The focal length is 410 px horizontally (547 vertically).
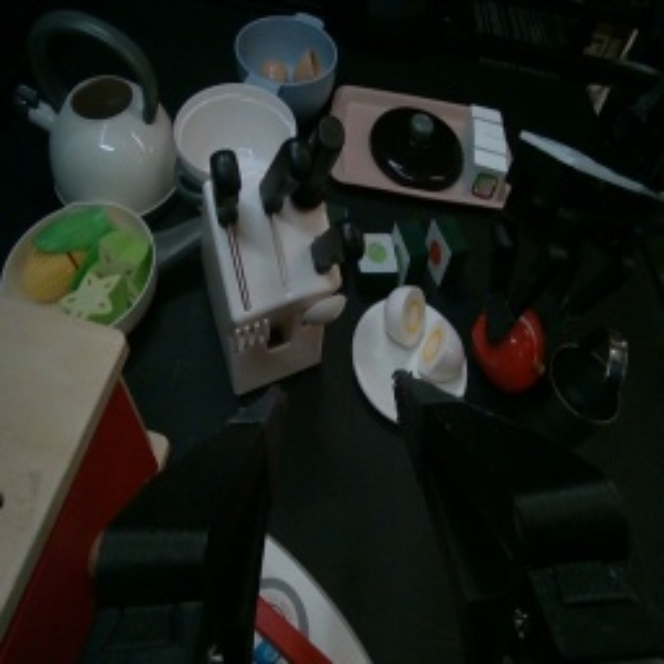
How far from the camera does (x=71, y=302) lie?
0.320 m

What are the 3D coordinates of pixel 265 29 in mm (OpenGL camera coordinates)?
(-91, 310, -545)

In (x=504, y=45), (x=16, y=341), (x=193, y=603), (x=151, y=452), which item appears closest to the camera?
(x=193, y=603)

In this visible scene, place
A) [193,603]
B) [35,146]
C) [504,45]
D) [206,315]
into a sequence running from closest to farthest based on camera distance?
[193,603]
[206,315]
[35,146]
[504,45]

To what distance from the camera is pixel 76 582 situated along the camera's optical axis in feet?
0.651

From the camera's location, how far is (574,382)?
33.2cm

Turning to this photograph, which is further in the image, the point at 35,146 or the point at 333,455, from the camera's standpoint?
the point at 35,146

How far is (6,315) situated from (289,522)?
0.191 m

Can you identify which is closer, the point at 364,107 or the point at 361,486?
the point at 361,486

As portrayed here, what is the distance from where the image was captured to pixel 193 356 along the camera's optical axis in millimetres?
344

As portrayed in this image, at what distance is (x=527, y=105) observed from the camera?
591mm

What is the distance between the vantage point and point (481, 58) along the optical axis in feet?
2.134

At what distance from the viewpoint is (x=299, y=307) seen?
24.3cm

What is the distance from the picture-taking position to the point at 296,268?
0.778 feet

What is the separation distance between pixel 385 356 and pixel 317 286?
0.411 ft

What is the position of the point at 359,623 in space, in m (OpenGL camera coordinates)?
(0.017, -0.141, -0.264)

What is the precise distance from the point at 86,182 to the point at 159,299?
0.377ft

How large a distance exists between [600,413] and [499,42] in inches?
21.25

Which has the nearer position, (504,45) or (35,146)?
(35,146)

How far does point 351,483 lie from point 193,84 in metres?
0.452

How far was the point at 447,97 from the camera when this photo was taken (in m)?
0.580

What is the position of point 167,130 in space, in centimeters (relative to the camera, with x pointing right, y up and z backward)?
(-17.0, 15.7, -41.3)

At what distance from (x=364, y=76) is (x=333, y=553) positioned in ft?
1.635
